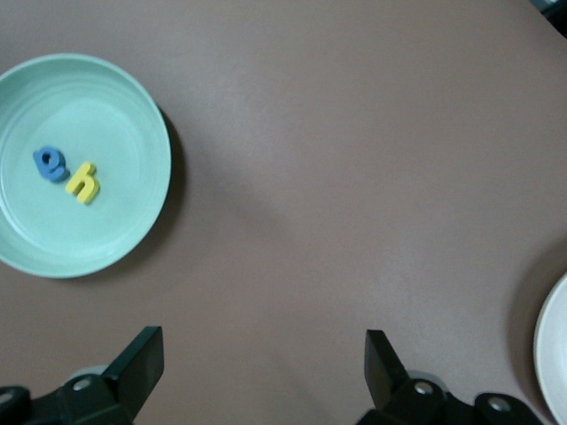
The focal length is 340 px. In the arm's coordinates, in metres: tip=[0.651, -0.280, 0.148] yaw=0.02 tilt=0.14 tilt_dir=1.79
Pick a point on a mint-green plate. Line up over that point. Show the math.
Mint-green plate: at (75, 104)
Going straight down, the gripper lands at: (280, 291)
Error right in the image ~ -0.192 m
Error up in the image ~ 0.183 m
Image right, in the arm's axes = (cos(yaw), sin(yaw)) = (cos(0.02), sin(0.02)) = (1.000, 0.020)
Image up, in the arm's axes = (-sin(yaw), cos(yaw)) = (-0.020, 1.000)
Move = error right * image right + error up * image up = -0.192 * (1.000, 0.020) + 0.183 * (-0.020, 1.000) = (-0.196, 0.179) m
Target = tip + move = (0.651, -0.280) + (-0.196, 0.179) = (0.455, -0.101) m
Length of the move = sqrt((-0.196)**2 + 0.179**2) = 0.265 m
Lined up to begin with (within 0.02 m)? 0.265 >= 0.02, so no
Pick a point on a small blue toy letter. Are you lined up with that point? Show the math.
Small blue toy letter: at (50, 159)
Going straight down, the gripper lands at: (280, 291)
Error right in the image ~ -0.218 m
Error up in the image ~ 0.129 m
Image right, in the arm's axes = (cos(yaw), sin(yaw)) = (cos(0.02), sin(0.02)) = (1.000, 0.020)
Image up, in the arm's axes = (-sin(yaw), cos(yaw)) = (-0.020, 1.000)
Move = error right * image right + error up * image up = -0.218 * (1.000, 0.020) + 0.129 * (-0.020, 1.000) = (-0.221, 0.125) m
Target = tip + move = (0.651, -0.280) + (-0.221, 0.125) = (0.430, -0.155) m
Length of the move = sqrt((-0.221)**2 + 0.125**2) = 0.254 m
Lined up (within 0.02 m)? 0.254 >= 0.02, so no
